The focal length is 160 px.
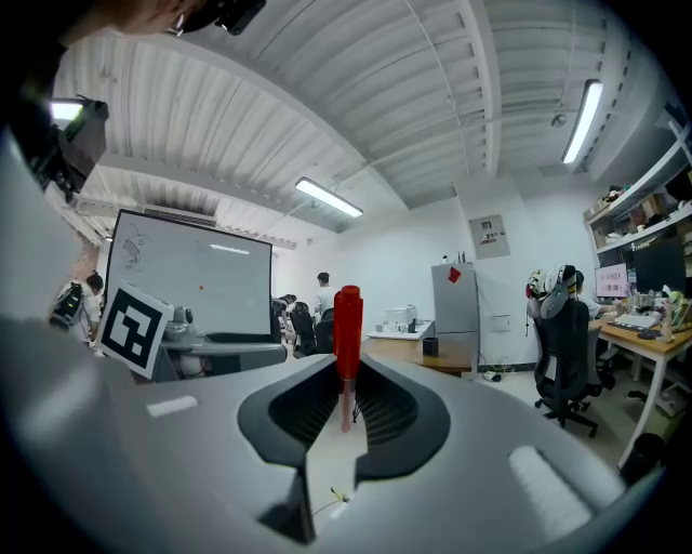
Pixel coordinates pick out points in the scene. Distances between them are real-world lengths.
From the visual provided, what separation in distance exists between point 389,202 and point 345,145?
1.611 metres

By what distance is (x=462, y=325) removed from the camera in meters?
1.635

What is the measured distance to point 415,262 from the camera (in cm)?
257.1

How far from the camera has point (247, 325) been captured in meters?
1.102

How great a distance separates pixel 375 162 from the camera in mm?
1555

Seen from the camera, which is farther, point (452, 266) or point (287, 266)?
point (287, 266)

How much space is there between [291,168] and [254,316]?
184.0 cm

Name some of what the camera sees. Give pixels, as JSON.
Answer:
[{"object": "red marker", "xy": [347, 320]}]

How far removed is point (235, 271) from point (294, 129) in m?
1.480

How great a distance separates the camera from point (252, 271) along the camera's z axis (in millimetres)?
1185

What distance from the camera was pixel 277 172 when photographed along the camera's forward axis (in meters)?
1.866

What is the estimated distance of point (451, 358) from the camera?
35.53 inches

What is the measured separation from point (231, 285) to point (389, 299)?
2.389 metres

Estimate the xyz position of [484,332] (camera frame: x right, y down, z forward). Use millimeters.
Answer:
(1770, 750, 1705)

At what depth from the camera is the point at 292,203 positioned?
2667 mm

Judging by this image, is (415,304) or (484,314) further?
(415,304)

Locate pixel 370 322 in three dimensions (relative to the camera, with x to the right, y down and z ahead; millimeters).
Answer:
(400, 905, 3010)

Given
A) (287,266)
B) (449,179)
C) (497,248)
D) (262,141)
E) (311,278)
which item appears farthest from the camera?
(287,266)
